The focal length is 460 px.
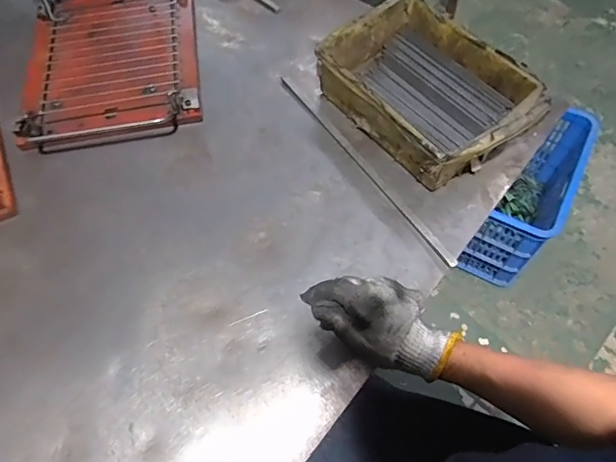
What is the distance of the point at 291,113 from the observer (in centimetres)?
62.7

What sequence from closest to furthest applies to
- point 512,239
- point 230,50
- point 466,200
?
point 466,200 → point 230,50 → point 512,239

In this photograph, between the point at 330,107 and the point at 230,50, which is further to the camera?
the point at 230,50

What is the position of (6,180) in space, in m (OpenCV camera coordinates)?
(-0.378, -0.064, 0.587)

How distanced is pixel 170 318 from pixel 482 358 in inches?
12.73

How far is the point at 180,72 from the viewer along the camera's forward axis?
0.662 meters

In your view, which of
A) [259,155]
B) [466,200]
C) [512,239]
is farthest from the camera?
[512,239]

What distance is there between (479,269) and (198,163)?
885mm

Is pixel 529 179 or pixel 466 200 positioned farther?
pixel 529 179

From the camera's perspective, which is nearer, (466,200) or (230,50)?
(466,200)

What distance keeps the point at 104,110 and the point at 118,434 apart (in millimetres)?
420

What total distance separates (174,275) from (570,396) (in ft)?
1.340

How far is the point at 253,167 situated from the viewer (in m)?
0.597

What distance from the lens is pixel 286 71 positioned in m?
0.672

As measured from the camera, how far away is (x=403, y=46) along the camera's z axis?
652 mm

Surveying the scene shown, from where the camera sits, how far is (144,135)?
0.615 m

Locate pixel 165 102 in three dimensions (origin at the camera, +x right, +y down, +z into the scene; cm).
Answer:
(-19.4, -17.5, 62.9)

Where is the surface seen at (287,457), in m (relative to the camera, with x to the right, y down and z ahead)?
(-0.020, 0.216, 0.433)

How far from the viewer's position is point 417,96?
2.030 feet

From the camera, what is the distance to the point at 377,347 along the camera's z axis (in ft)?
1.413

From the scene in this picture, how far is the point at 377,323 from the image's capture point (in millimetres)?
430

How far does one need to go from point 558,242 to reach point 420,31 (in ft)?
2.851

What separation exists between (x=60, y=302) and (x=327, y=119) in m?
0.393
